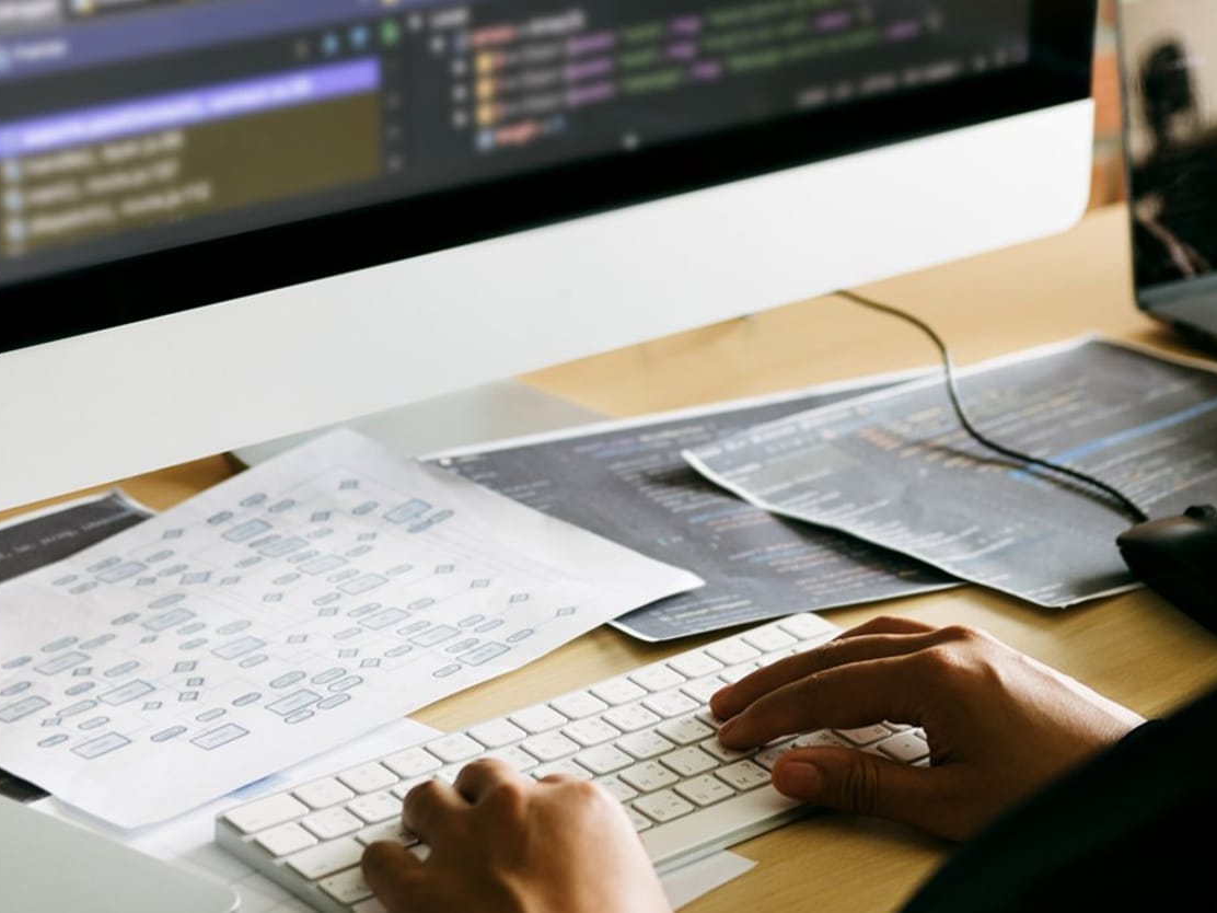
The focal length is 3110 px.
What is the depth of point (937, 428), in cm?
122.1
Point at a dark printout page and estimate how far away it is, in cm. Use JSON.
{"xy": [1061, 424], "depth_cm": 122.1}
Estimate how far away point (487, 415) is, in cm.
124.2
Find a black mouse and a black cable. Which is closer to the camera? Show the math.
Black mouse: at (1194, 563), depth ≈ 107.0 cm
Black cable: at (972, 428), depth ≈ 121.7 cm
Compare the depths: 107.0 < 121.7
Closer to the camera: black mouse
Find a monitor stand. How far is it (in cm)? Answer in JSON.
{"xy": [451, 419], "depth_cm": 123.2}
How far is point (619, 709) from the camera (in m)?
1.009
